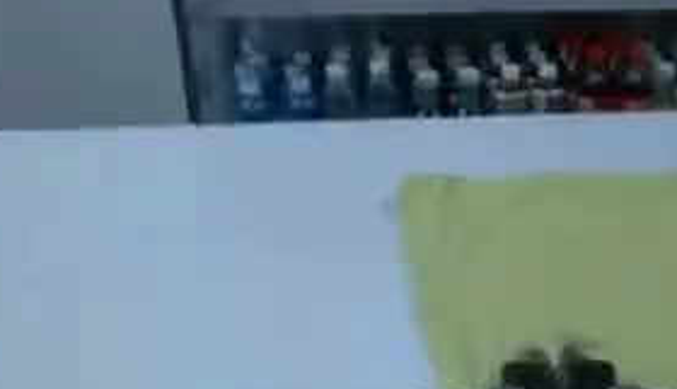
Checking: how far is point x=240, y=216 from my camera right now?
A. 20.1 in
B. 85.0 in
C. 41.3 in
-> A.
Measure how far point x=88, y=361 and point x=540, y=134 are from each other.
A. 13.9 in
B. 3.3 in
C. 6.8 in
-> A.
How far away does point x=97, y=54 sit from the point where this was shot?
A. 41.7 in
B. 76.1 in
C. 139.1 in
D. 254.3 in
-> B.
which is deeper point x=533, y=194 or point x=404, y=310
A. point x=404, y=310
B. point x=533, y=194
-> B.
I'd like the distance from the camera to point x=155, y=291.
A. 25.2 in
B. 12.1 in
C. 17.5 in
-> C.
